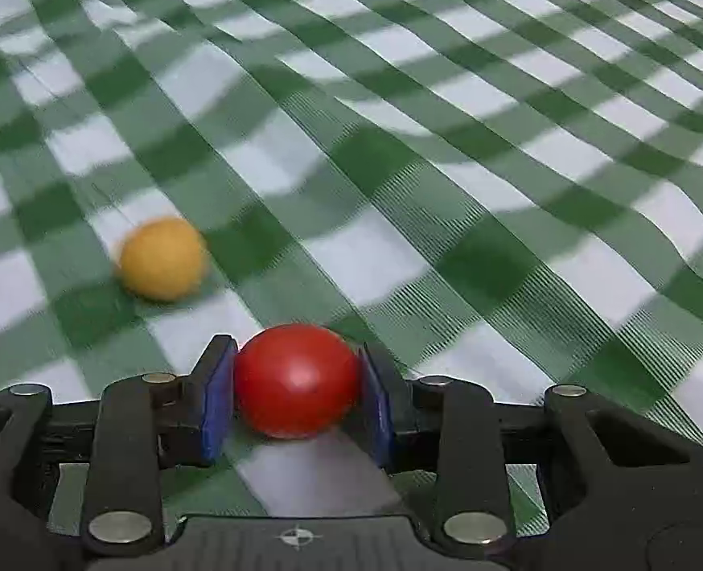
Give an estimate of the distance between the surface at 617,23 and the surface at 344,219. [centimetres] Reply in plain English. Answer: The distance of the surface at 617,23 from the surface at 344,219 is about 26.8 cm.
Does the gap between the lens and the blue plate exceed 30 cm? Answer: I can't spot any blue plate.
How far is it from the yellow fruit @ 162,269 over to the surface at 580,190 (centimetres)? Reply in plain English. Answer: The yellow fruit @ 162,269 and the surface at 580,190 sit about 15.8 cm from each other.
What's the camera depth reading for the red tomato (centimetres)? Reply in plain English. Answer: The camera is separated from the red tomato by 12.6 cm.
